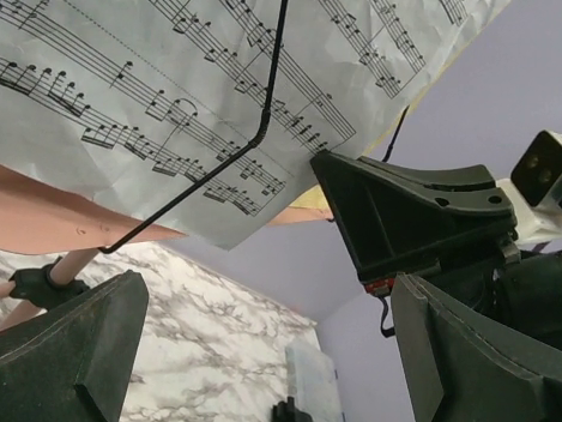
1. After a vertical flip of this frame, where would the white page @ x=91, y=61 appear: left or right?
[A] left [B] right
[A]
2. Does the white page @ x=91, y=61 come before or after the image centre in a left-to-right scan?
[A] after [B] before
[B]
3. Looking from the bottom of the picture upward, is the white page @ x=91, y=61 seen later than the pink leg @ x=76, y=261?
[A] no [B] yes
[B]
